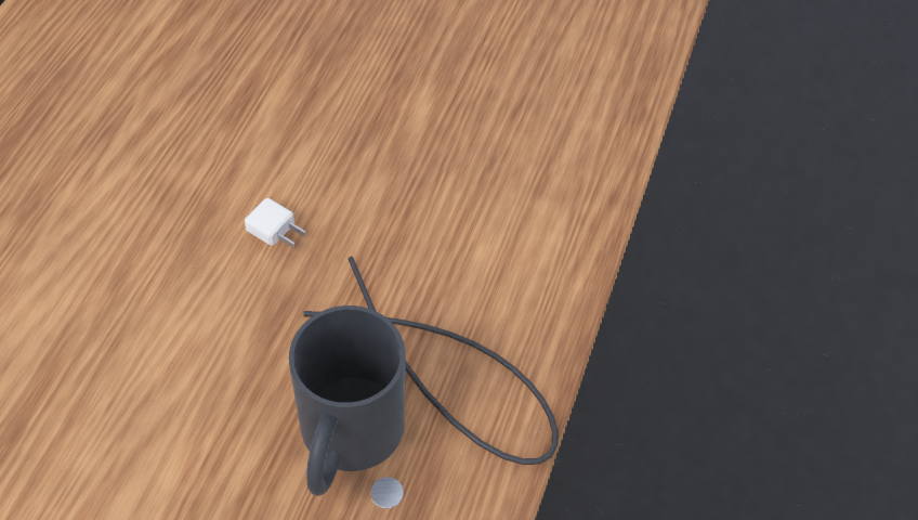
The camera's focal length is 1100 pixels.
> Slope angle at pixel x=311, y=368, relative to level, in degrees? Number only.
90
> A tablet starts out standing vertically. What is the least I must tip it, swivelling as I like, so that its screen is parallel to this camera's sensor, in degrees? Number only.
56
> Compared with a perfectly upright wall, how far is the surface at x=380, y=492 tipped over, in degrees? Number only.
90
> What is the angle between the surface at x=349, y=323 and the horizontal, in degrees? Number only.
90
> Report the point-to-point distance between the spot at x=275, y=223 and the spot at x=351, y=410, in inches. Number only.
8.3
